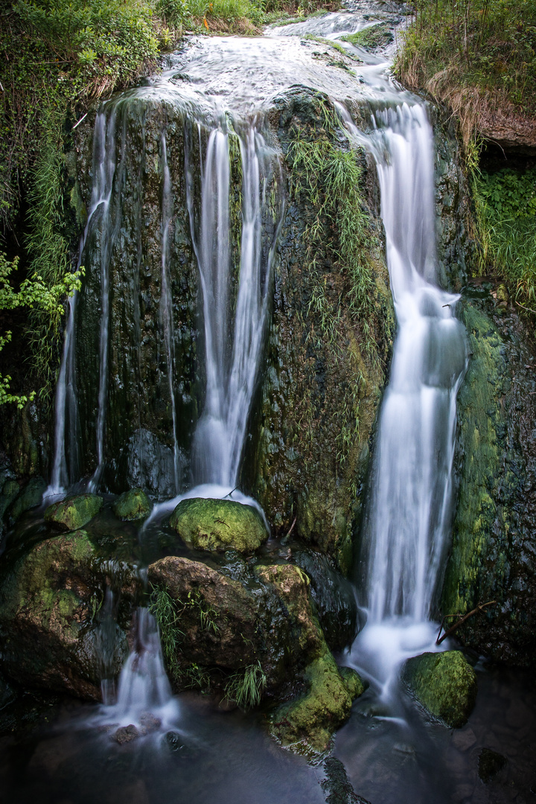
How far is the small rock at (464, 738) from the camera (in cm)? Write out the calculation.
Edges: (451, 739), (476, 739)
Actual span: about 17.6 cm
Span in pixels = 476 - 451 = 25 px
Focal length: about 510 px
Distance = focal length * actual span / span in pixels = 510 * 17.6 / 25 = 359.0 cm
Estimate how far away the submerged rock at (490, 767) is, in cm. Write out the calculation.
Edges: (484, 747), (484, 782)
Actual span: about 23.8 cm
Span in pixels = 782 - 747 = 35 px
Distance = focal length * actual span / span in pixels = 510 * 23.8 / 35 = 346.8 cm
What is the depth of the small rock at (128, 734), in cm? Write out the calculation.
Edges: (112, 739), (138, 728)
Actual span: about 19.8 cm
Span in pixels = sqrt((138 - 112)^2 + (739 - 728)^2) = 28 px
Distance = focal length * actual span / span in pixels = 510 * 19.8 / 28 = 360.6 cm
